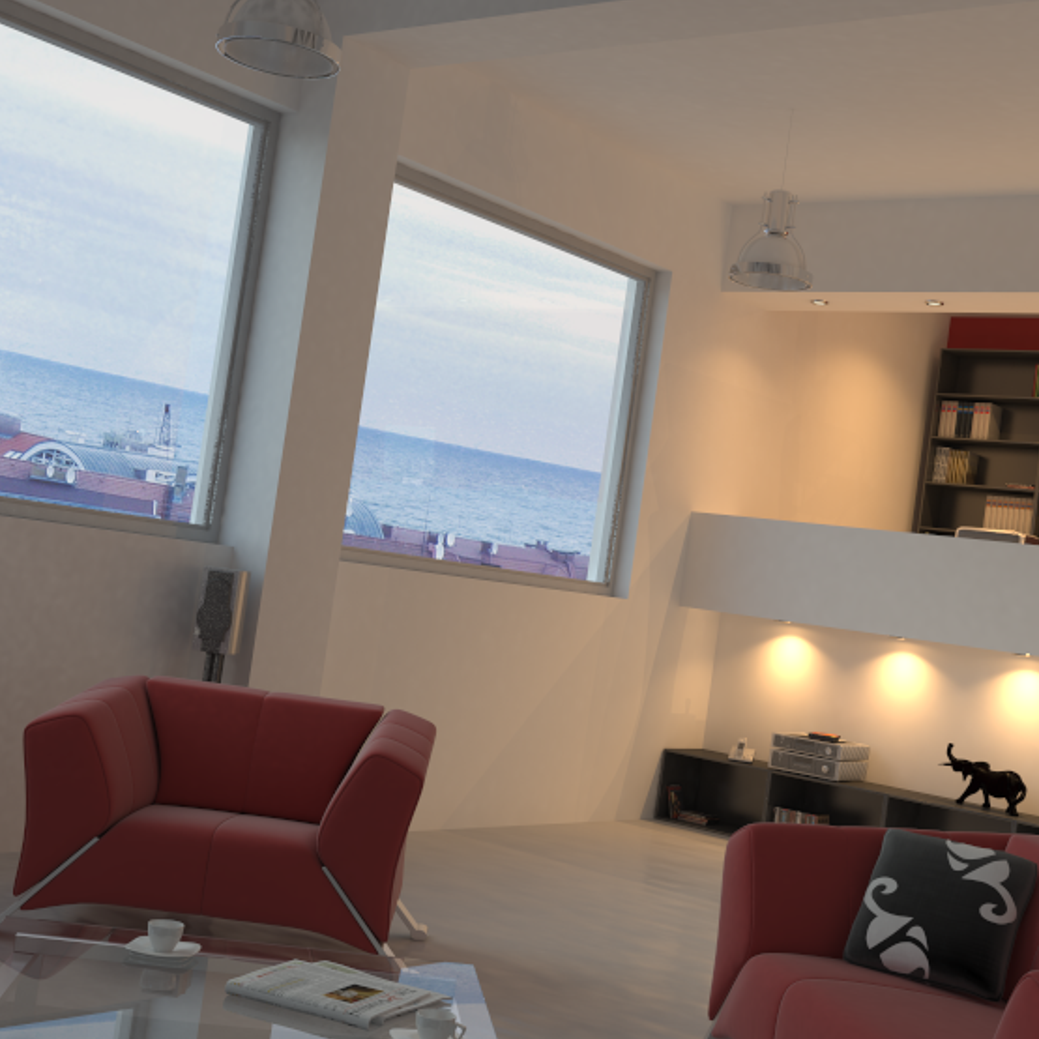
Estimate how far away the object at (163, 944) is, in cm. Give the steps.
Opposite edges: (135, 937), (198, 953)
Physical span: about 14.4 cm
Span in pixels = sqrt((198 - 135)^2 + (953 - 937)^2) = 65 px
Focal length: about 1660 px
Depth = focal length * physical span / span in pixels = 1660 * 14.4 / 65 = 367.8 cm
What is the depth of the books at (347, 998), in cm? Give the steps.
Opposite edges: (226, 986), (443, 1000)
Physical span: about 45.9 cm
Span in pixels = sqrt((443 - 226)^2 + (1000 - 986)^2) = 217 px
Depth = focal length * physical span / span in pixels = 1660 * 45.9 / 217 = 351.1 cm
